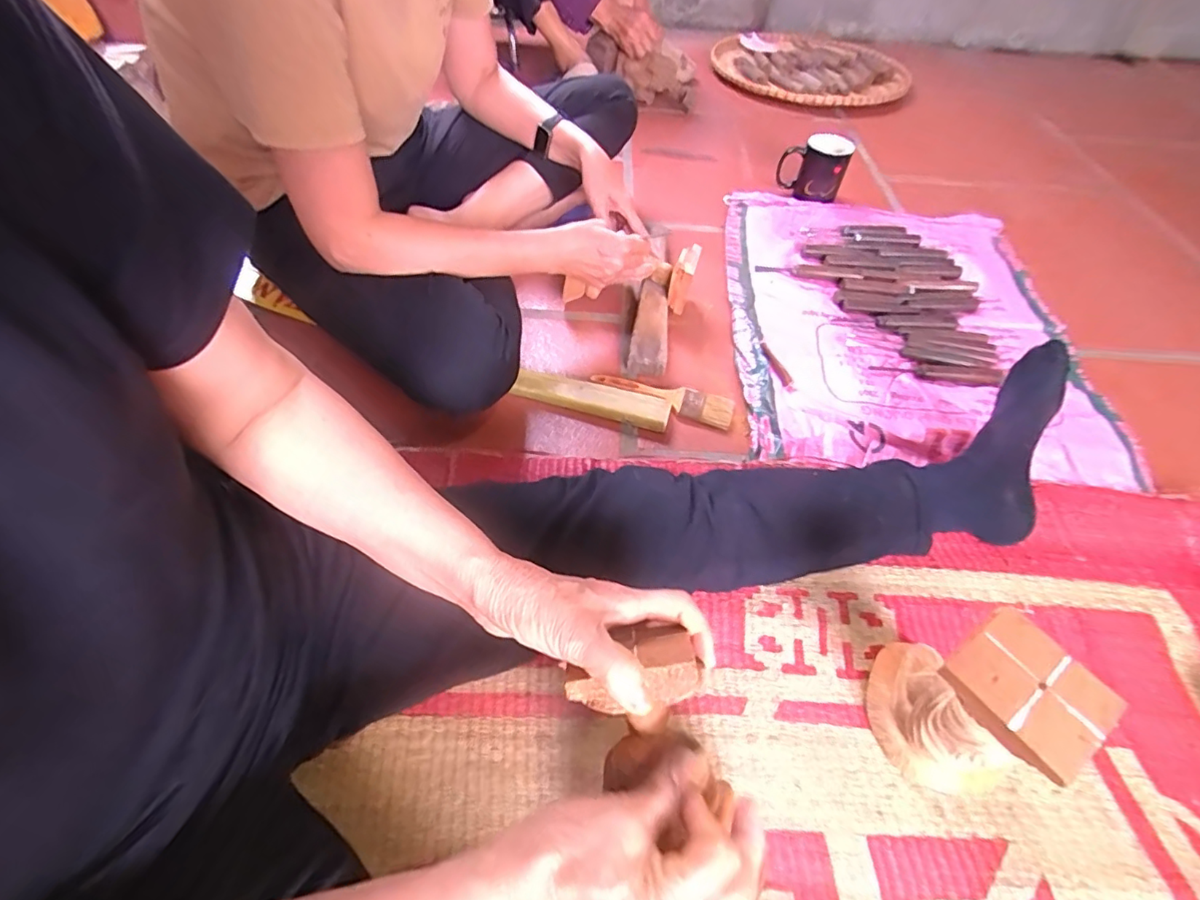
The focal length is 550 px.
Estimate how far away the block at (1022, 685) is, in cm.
33.4
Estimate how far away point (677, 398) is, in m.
0.695
